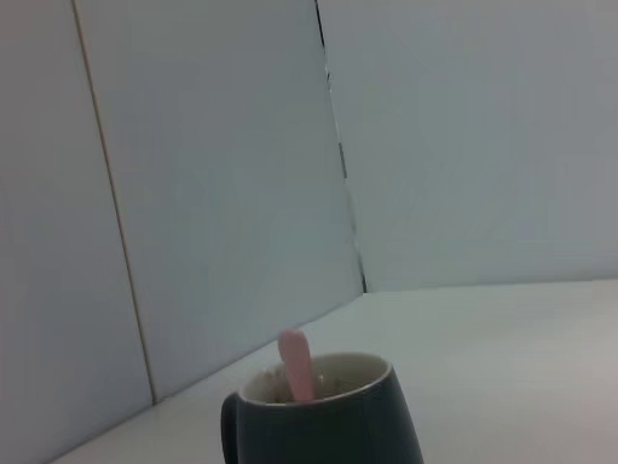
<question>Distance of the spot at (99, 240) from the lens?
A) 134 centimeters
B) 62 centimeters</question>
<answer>B</answer>
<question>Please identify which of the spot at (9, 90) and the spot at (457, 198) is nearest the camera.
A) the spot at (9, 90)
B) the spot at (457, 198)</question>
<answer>A</answer>
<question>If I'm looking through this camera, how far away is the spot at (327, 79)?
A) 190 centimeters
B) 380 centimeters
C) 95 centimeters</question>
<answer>C</answer>
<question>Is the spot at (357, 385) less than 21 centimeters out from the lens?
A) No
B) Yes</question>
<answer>A</answer>
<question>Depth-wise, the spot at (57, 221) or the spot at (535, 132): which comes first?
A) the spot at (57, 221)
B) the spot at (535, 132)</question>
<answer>A</answer>
